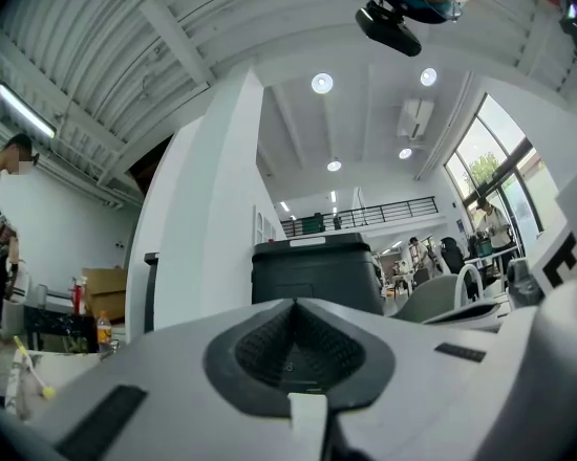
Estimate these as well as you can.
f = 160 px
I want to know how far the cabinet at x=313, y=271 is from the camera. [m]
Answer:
0.575 meters
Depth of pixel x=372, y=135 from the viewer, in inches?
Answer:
192.4 inches
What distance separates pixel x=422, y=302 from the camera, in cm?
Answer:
50.5 centimeters
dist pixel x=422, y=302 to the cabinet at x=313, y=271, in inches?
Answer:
19.1 inches
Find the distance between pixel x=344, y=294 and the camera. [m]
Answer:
0.529 meters
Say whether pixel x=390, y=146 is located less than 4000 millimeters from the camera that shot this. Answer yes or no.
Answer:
no
